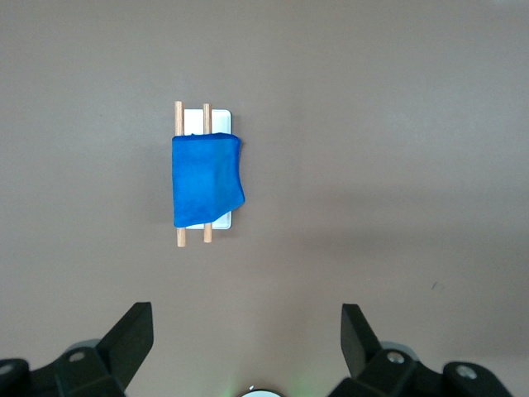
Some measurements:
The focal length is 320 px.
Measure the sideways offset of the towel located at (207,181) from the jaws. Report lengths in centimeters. 9.3 centimetres to the left
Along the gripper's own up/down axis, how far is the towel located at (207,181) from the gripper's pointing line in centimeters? 6.3 centimetres up
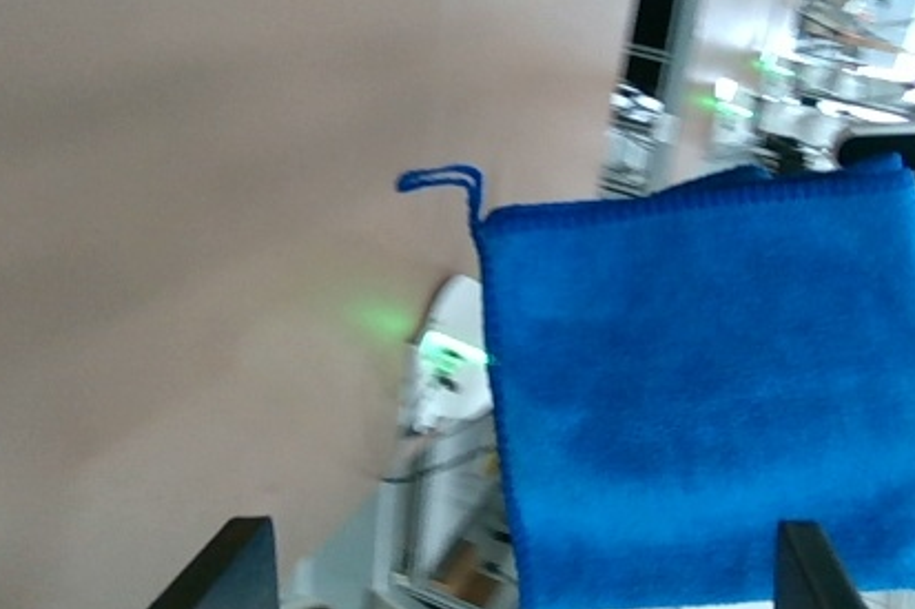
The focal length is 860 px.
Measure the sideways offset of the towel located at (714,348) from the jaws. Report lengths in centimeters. 4.5 centimetres to the right
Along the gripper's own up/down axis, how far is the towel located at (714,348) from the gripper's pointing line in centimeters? 3.1 centimetres up
